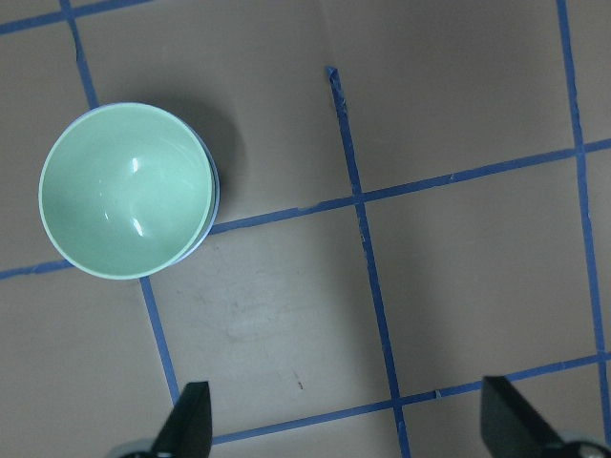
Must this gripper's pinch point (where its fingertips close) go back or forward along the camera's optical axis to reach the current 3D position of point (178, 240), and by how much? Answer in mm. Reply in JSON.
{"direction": "forward", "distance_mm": 263}

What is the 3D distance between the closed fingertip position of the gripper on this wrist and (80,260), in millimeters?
303

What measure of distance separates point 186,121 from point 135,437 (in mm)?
354

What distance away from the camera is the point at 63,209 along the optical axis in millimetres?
396

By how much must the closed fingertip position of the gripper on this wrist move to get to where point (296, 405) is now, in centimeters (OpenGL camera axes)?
(-2.6, -13.9, -33.8)

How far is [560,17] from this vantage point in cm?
44.3

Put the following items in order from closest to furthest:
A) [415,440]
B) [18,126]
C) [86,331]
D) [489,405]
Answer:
[489,405], [18,126], [86,331], [415,440]

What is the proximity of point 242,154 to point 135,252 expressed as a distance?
0.142m

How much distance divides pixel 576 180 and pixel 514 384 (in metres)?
0.236

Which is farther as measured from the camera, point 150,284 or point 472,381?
point 472,381

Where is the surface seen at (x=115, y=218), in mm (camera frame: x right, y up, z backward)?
(-191, 13, -439)

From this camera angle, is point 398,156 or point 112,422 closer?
point 398,156

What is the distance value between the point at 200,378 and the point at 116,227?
188 mm

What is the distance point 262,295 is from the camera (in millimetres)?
478

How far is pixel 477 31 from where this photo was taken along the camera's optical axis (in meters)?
0.445

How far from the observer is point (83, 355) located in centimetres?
47.9

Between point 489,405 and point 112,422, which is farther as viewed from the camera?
point 112,422

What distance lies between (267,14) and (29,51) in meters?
0.236

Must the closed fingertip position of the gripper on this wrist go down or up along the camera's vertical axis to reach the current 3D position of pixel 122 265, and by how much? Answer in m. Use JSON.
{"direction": "up", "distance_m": 0.026}

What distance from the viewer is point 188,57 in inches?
17.25

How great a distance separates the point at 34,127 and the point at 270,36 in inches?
9.94

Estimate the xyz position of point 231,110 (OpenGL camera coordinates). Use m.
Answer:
(-0.077, 0.122, -0.447)

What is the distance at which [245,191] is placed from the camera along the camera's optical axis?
1.511ft

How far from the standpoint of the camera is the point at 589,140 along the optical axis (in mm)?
463

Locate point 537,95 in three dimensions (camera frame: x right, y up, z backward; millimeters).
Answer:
(238, 140, -457)

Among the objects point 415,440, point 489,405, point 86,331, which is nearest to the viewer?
point 489,405

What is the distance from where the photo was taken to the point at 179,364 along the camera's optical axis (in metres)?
0.486
